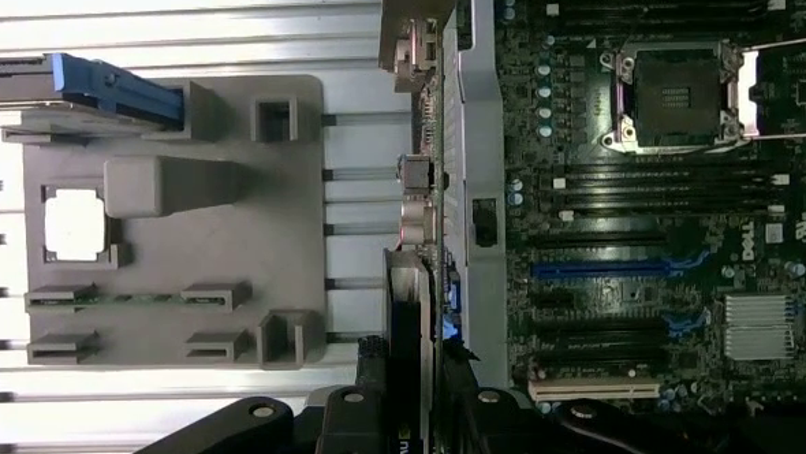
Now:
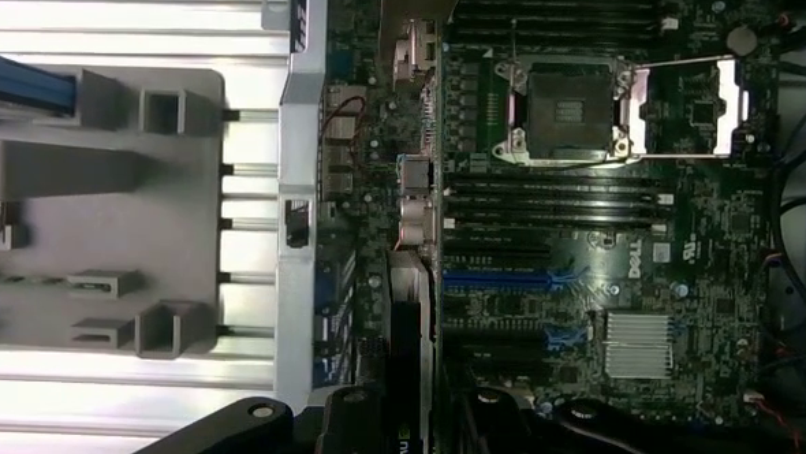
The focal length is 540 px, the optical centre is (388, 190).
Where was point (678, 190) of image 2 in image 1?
[789, 170]
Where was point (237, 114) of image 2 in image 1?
[333, 118]
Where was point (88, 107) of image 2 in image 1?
[195, 119]
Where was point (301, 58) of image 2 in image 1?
[467, 55]
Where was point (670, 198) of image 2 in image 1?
[785, 178]
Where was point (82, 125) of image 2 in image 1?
[191, 137]
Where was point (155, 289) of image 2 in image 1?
[263, 299]
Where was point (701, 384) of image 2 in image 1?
out of view
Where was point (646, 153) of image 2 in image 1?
[757, 135]
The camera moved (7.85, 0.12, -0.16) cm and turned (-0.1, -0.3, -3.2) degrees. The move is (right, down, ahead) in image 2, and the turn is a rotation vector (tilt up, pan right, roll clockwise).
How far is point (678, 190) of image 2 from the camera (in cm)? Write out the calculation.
Same point in image 1: (789, 170)
Lens distortion: small
Without the rotation = (789, 170) rotated by (0.1, 0.3, 3.2) degrees = (794, 192)
Shift in x = 794 - 678 = 116 px
Pixels from centre = 794 - 388 = 406 px
Depth = (focal length * move right - pixels from centre * move ahead) / shift = (540 * 7.85 - 406 * (-0.16)) / 116 = (4239 - (-64.96)) / 116 = 4303.96 / 116 = 37.1 cm
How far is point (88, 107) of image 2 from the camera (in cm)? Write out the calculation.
Same point in image 1: (195, 119)
Lens distortion: small
Without the rotation = (195, 119) rotated by (0.1, 0.3, 3.2) degrees = (202, 108)
Shift in x = 202 - 88 = 114 px
Pixels from centre = 202 - 388 = -186 px
Depth = (focal length * move right - pixels from centre * move ahead) / shift = (540 * 7.85 - (-186) * (-0.16)) / 114 = (4239 - 29.76) / 114 = 4209.24 / 114 = 36.9 cm
